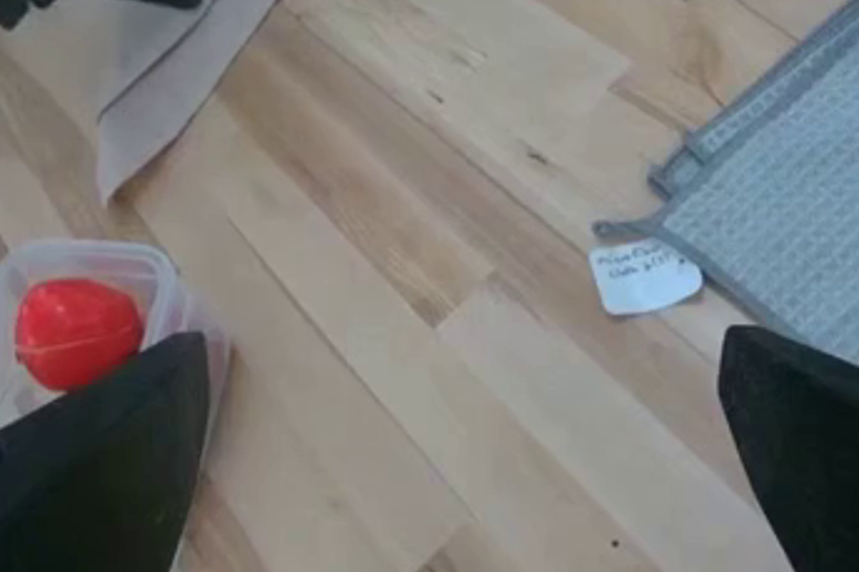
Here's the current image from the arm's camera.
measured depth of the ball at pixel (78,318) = 413 mm
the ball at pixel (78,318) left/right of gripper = left
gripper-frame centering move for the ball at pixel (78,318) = left: 169 mm / down: 136 mm
